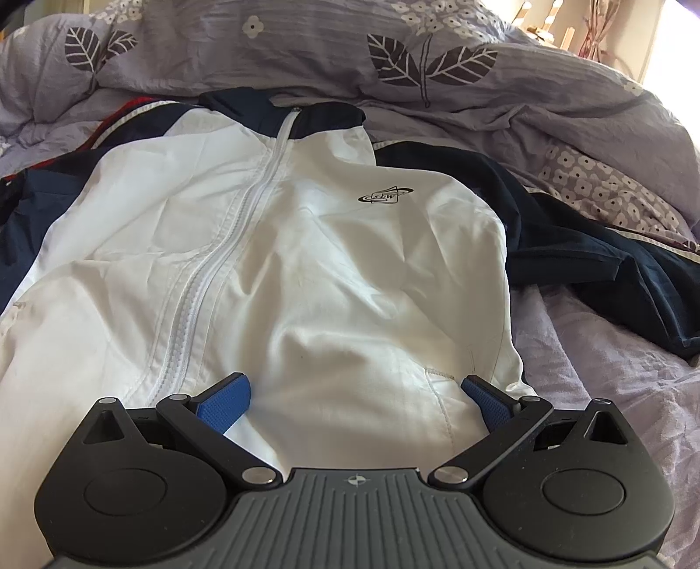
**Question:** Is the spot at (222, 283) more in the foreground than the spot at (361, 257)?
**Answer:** yes

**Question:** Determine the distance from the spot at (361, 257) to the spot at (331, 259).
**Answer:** about 2.0 cm

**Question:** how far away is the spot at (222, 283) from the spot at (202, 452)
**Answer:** about 10.8 cm

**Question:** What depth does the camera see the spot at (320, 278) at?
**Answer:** about 16.4 cm

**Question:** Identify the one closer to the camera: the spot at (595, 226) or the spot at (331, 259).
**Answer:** the spot at (331, 259)

